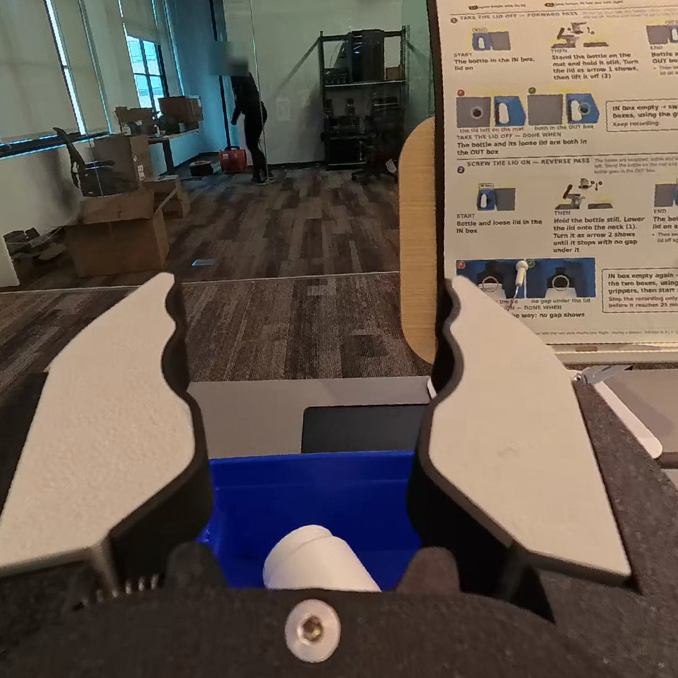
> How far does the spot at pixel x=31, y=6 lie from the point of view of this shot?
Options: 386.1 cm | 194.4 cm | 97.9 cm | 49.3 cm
386.1 cm
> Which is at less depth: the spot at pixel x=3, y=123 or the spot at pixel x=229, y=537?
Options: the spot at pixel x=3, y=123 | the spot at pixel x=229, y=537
the spot at pixel x=229, y=537
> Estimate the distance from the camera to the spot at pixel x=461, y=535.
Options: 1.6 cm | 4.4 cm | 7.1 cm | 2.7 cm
7.1 cm
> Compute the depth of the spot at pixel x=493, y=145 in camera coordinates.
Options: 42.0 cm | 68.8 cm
42.0 cm
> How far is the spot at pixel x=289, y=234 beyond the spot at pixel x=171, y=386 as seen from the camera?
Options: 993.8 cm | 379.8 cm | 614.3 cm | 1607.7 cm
379.8 cm
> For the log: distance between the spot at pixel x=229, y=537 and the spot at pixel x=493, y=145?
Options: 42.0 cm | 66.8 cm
42.0 cm
